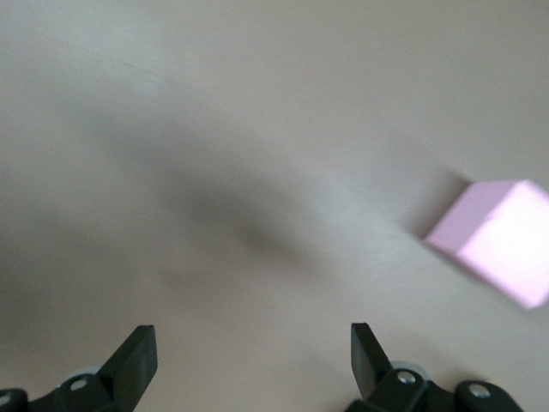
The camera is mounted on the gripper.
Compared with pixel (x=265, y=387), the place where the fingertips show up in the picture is higher.
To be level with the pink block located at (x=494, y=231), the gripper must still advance 2 inches.
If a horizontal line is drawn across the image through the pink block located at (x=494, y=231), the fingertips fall below it.
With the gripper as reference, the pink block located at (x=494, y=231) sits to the right.
